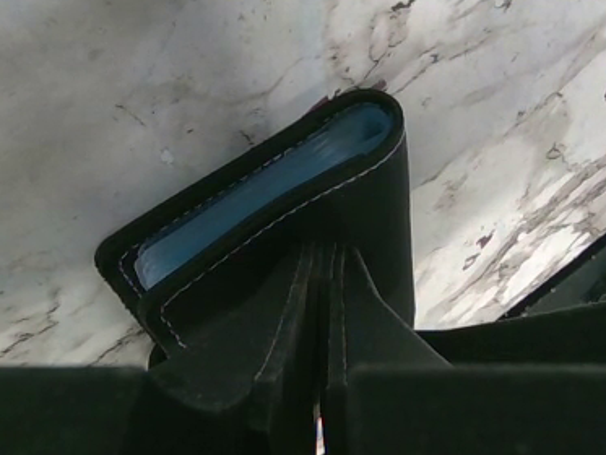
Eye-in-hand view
Can you tell how far pixel (x=223, y=379) is from the camera?
Approx. 7.4 centimeters.
From the camera's point of view, is pixel (x=419, y=121) more than 40 centimeters away? Return a boolean.
False
For this image, determine the depth of pixel (x=348, y=359).
Approx. 8.1 centimeters.
Please tell me whether pixel (x=150, y=25) or pixel (x=280, y=231) is farther from the camera.
Pixel (x=280, y=231).
Looking at this photo, what's the depth of pixel (x=132, y=96)?
Approx. 11.9 centimeters.
What's the range from the camera to pixel (x=156, y=290)?
Approx. 13.5 centimeters.
Measure the straight-line distance from pixel (x=348, y=359) to pixel (x=150, y=25).
Approx. 6.8 centimeters.
